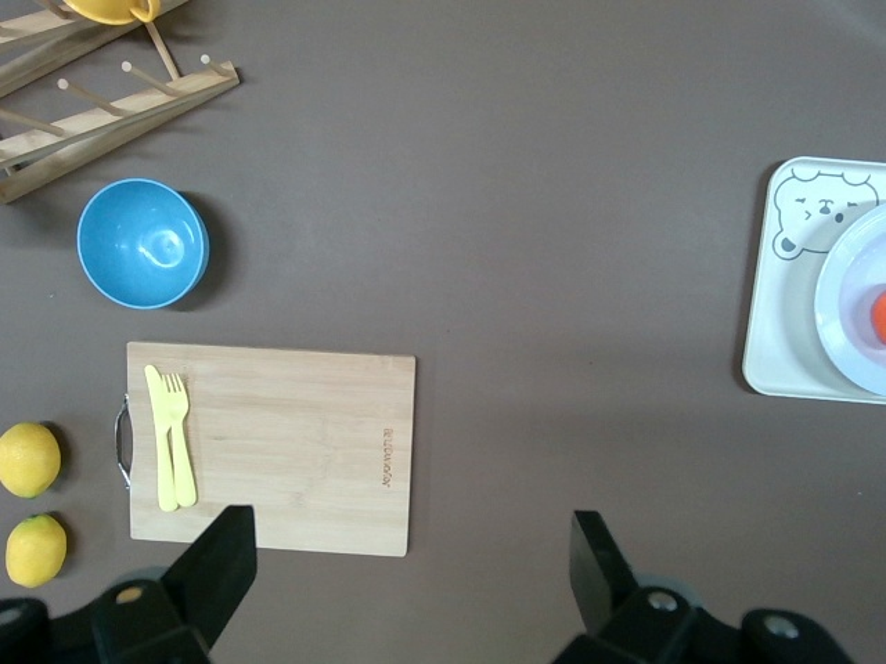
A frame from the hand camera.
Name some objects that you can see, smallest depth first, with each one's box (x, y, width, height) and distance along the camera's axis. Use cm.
1. wooden mug rack: [0, 0, 239, 203]; 55.6 cm
2. yellow lemon: [0, 422, 61, 76]; 58.8 cm
3. white tray: [743, 156, 143, 248]; 58.9 cm
4. blue bowl: [78, 178, 131, 132]; 58.9 cm
5. white plate: [814, 205, 72, 191]; 59.7 cm
6. yellow lemon: [6, 515, 60, 73]; 60.5 cm
7. yellow fork: [163, 374, 34, 132]; 60.8 cm
8. wooden cutting board: [127, 342, 288, 214]; 61.6 cm
9. yellow knife: [144, 365, 35, 147]; 61.9 cm

